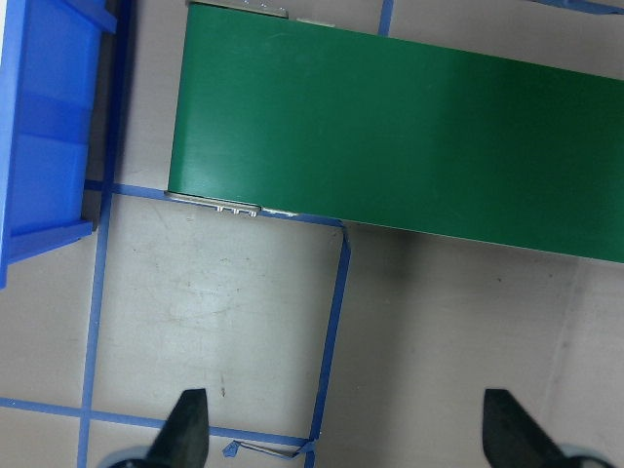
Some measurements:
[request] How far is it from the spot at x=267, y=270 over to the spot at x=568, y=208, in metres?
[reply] 0.280 m.
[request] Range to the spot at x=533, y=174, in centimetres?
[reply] 38.0 cm.
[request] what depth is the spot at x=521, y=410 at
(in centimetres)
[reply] 12.9 cm.
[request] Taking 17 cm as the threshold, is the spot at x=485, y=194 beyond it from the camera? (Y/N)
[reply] Y.
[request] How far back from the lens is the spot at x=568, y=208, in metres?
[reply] 0.385 m.
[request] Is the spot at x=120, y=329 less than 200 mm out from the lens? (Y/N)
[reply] N.
